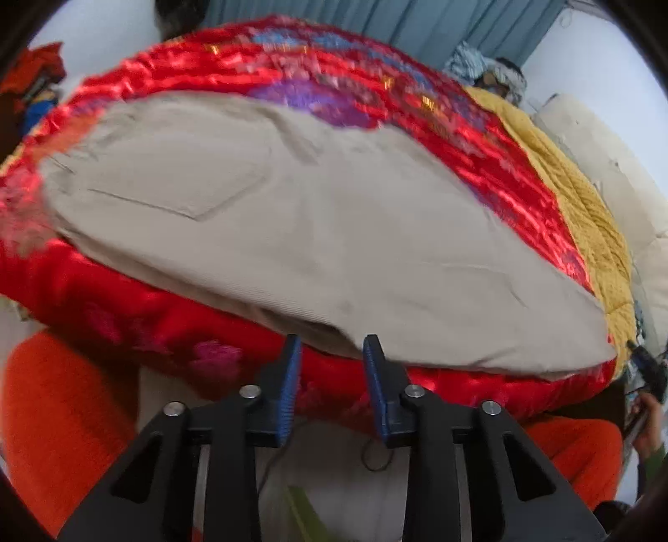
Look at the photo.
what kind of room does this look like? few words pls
A bedroom
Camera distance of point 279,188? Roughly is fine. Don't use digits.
nineteen centimetres
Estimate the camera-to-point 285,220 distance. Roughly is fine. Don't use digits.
eighteen centimetres
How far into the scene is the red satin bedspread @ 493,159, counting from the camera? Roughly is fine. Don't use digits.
forty-eight centimetres
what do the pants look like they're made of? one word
Cotton
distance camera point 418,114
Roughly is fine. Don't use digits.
forty-three centimetres
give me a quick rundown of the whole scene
A pair of beige pants is laid out on a shiny red floral bedspread, with a mustard-yellow cover and a cream padded panel off to the right. Two dark gripper fingers reach in from the bottom, and someone in orange clothing is sitting at the near edge, with a hand holding a dark device at the right. A blue-grey curtain hangs at the back, and there's a pile of clothes at the left.
